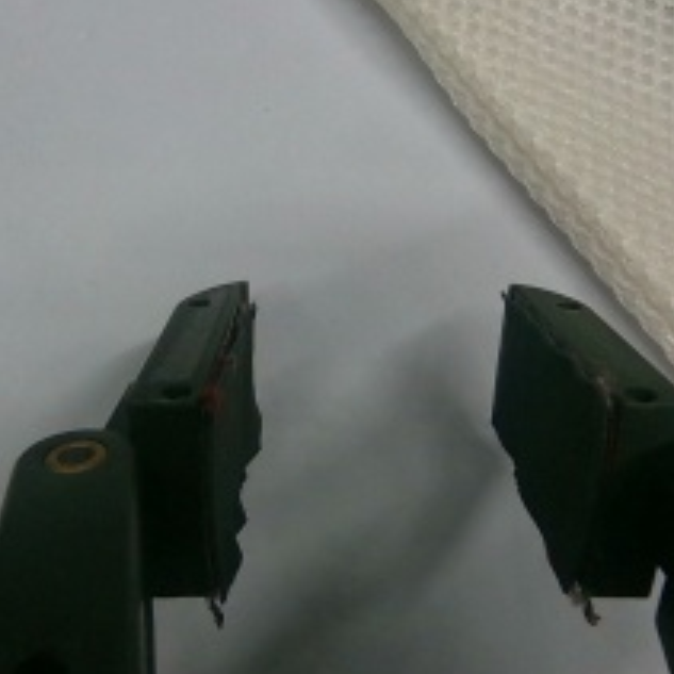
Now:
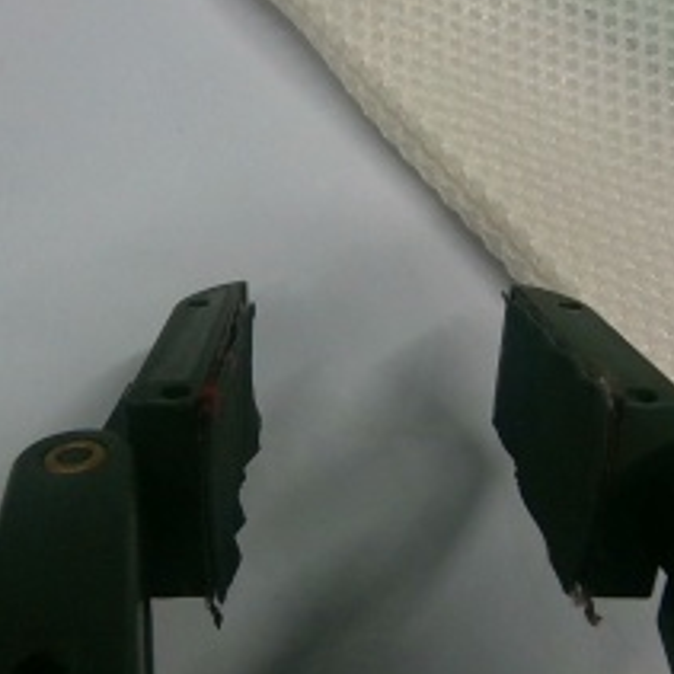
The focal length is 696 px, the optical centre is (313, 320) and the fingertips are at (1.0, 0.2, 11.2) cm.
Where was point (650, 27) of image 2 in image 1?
out of view
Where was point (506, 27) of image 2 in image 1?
[602, 25]
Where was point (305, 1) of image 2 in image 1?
out of view
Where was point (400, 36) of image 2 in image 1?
[496, 28]
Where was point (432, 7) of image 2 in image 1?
[529, 1]
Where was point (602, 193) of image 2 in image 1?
out of view
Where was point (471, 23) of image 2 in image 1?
[567, 20]
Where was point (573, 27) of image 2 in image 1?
[670, 29]
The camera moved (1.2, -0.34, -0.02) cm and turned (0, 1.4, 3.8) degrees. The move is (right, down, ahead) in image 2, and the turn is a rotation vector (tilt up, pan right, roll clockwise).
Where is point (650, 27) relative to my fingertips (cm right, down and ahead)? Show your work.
Match in image 1: out of view, so can't triangulate
Estimated depth ≈ 14.7 cm
Right of the camera = (x - centre x) * depth / focal length = (650 - 313) * 14.7 / 696 = 7.1 cm
Down from the camera = (y - centre y) * depth / focal length = (27 - 320) * 14.7 / 696 = -6.2 cm
Offset = (right, down, depth) - fingertips = (7.1, -6.2, 14.7) - (1.0, 0.2, 11.2) = (6.1, -6.4, 3.5) cm
Would closing now pinch that exact spot? no
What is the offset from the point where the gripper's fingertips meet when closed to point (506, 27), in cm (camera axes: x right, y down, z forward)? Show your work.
Match in image 1: (602, 25)
Lens distortion: small
Corrected for the turn = (602, 25) rotated by (0, -1.4, -3.8) degrees = (562, 10)
Shift in x = 562 - 506 = 56 px
Pixels from centre = 562 - 313 = 249 px
Depth = (focal length * move right - pixels from centre * move ahead) / shift = (696 * 1.2 - 249 * (-0.02)) / 56 = (835.2 - (-4.98)) / 56 = 840.18 / 56 = 15.0 cm
Right of the camera = (x - centre x) * depth / focal length = (506 - 313) * 15.0 / 696 = 4.2 cm
Down from the camera = (y - centre y) * depth / focal length = (27 - 320) * 15.0 / 696 = -6.3 cm
Offset = (right, down, depth) - fingertips = (4.2, -6.3, 15.0) - (1.0, 0.2, 11.2) = (3.2, -6.5, 3.8) cm
Would closing now pinch that exact spot? no
